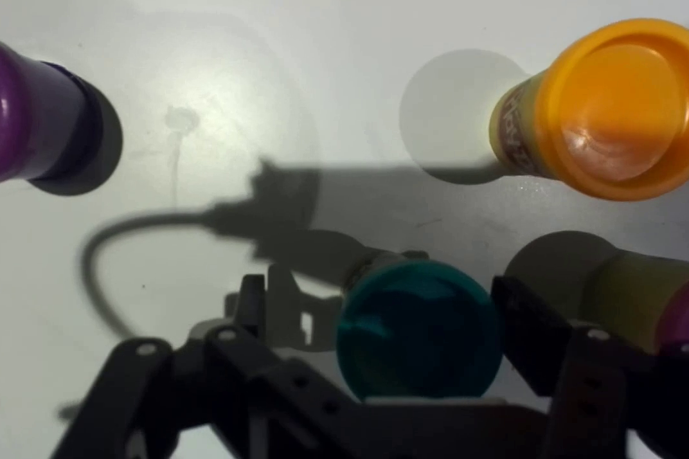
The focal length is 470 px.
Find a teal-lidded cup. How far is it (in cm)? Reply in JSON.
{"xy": [419, 324], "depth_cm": 14.7}
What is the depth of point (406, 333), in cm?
14.8
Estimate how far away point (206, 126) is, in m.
0.187
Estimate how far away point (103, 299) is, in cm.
19.6
